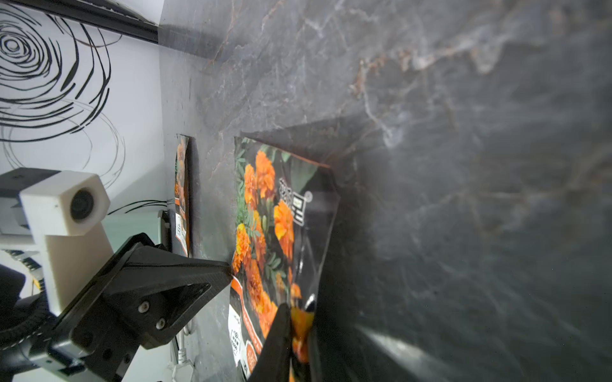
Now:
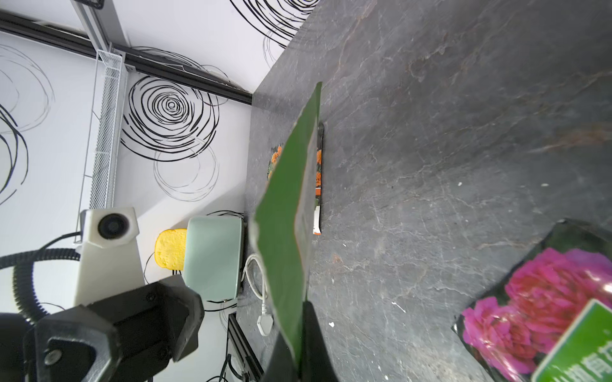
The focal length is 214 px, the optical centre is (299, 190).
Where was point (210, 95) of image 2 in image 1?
[88, 29]
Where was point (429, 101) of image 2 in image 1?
[410, 234]
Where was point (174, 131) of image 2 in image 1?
[29, 91]
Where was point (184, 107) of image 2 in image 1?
[38, 49]
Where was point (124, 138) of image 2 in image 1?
out of view
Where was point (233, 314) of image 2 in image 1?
hidden
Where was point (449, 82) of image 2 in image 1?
[501, 216]
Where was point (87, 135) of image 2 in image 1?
out of view
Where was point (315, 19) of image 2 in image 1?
out of view
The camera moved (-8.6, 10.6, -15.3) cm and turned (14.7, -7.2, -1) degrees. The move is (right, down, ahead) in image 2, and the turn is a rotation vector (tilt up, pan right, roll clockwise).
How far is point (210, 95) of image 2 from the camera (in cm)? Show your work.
In image 1: (88, 29)
Lens distortion: small, but non-square pixels can throw off triangulation
Depth ≈ 75.5 cm
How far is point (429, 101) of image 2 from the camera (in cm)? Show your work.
In image 1: (410, 234)
Lens distortion: small, but non-square pixels can throw off triangulation
Depth ≈ 20.4 cm
